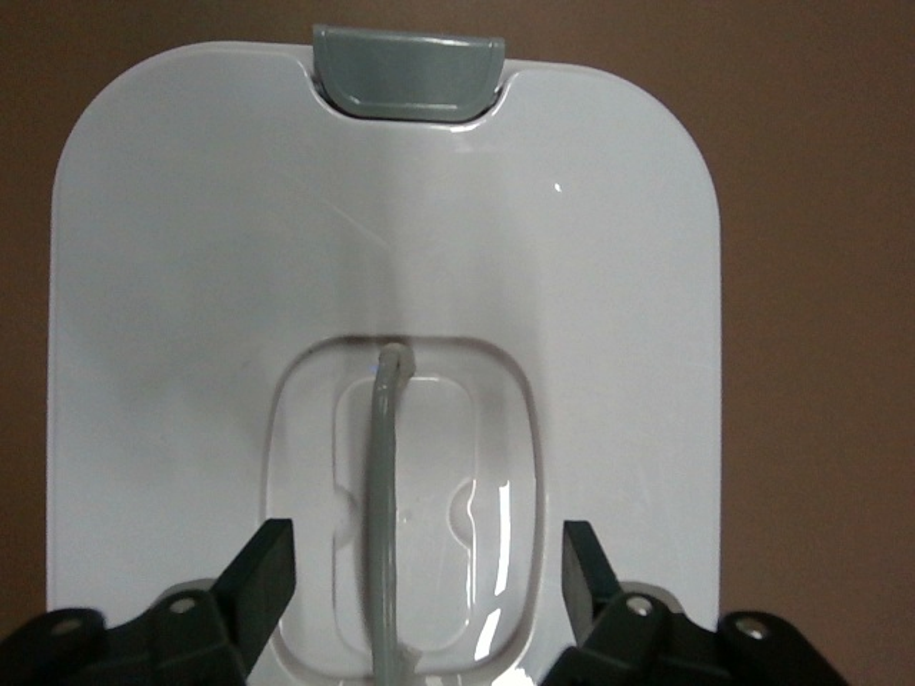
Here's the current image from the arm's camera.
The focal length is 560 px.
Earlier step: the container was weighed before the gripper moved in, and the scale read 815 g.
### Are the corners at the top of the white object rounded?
Yes, its top corners are rounded.

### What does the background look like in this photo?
The background is a plain brown surface.

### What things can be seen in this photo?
A glossy white plastic lid with a grey latch and a grey handle is in view, along with two black gripper fingers.

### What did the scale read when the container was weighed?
815 g

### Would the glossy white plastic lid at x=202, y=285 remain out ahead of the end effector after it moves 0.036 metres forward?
Nope

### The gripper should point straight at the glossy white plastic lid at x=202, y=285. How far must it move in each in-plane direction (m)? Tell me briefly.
Shift 0.075 metres to the left and 0.081 metres up.

